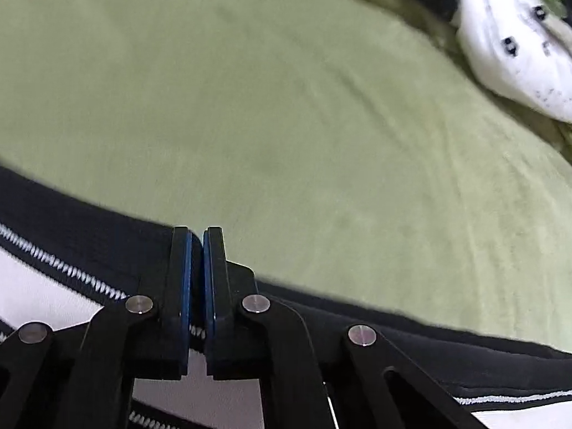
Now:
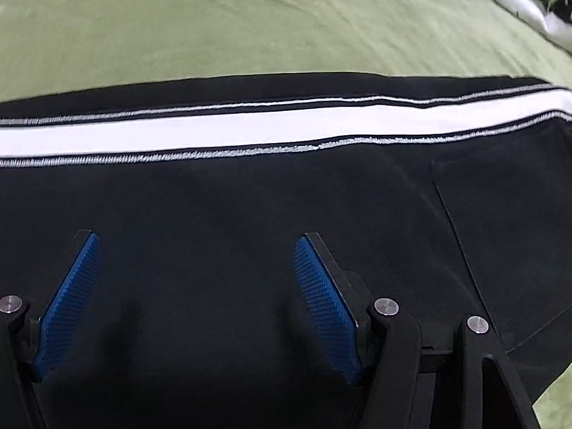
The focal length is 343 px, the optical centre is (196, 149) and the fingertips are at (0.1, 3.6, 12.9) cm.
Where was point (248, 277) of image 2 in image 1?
out of view
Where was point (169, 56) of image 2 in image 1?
[198, 170]
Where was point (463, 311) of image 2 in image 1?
out of view
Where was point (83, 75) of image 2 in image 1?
[65, 136]
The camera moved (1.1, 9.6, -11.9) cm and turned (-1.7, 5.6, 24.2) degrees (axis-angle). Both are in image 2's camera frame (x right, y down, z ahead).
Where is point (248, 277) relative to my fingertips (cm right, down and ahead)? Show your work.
Match in image 1: out of view, so can't triangulate
Estimated depth: about 17.5 cm
Right of the camera: about 2.8 cm
Down from the camera: about 6.9 cm
Offset = (right, down, depth) - fingertips = (2.8, 6.9, 17.5) - (0.1, 3.6, 12.9) = (2.7, 3.3, 4.6) cm
Is that point where the fingertips would close? no
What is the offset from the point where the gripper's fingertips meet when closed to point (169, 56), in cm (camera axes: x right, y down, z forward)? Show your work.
Match in image 1: (198, 170)
Lens distortion: small
Corrected for the turn = (198, 170) rotated by (1.7, -5.6, -24.2) degrees = (172, 164)
Shift in y = 164 - 56 = 108 px
Pixels from centre = 164 - 149 = 15 px
Depth = (focal length * move down - pixels from centre * move ahead) / shift = (343 * 9.6 - 15 * (-11.9)) / 108 = (3292.8 - (-178.5)) / 108 = 3471.3 / 108 = 32.1 cm
Right of the camera: about -2.6 cm
Down from the camera: about -8.9 cm
Offset = (right, down, depth) - fingertips = (-2.6, -8.9, 32.1) - (0.1, 3.6, 12.9) = (-2.7, -12.5, 19.2) cm
Is that point where the fingertips would close? no
